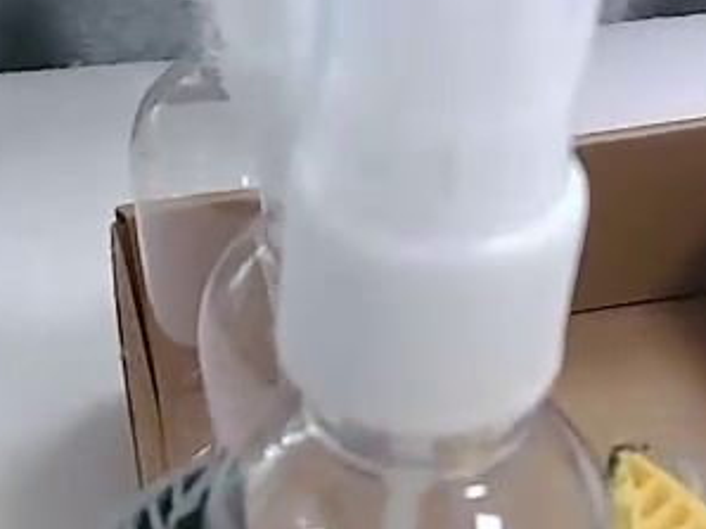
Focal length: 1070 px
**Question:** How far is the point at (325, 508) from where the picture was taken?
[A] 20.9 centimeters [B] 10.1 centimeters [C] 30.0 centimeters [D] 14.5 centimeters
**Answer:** [B] 10.1 centimeters

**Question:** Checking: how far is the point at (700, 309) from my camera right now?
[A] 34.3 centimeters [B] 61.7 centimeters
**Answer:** [A] 34.3 centimeters

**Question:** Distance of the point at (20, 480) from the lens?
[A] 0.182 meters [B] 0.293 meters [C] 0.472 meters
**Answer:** [B] 0.293 meters

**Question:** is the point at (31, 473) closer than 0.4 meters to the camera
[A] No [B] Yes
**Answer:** [B] Yes

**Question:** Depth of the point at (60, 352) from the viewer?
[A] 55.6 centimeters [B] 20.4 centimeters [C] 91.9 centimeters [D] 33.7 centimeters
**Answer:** [D] 33.7 centimeters

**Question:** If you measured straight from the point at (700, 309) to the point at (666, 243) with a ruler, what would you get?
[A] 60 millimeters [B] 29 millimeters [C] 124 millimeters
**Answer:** [B] 29 millimeters

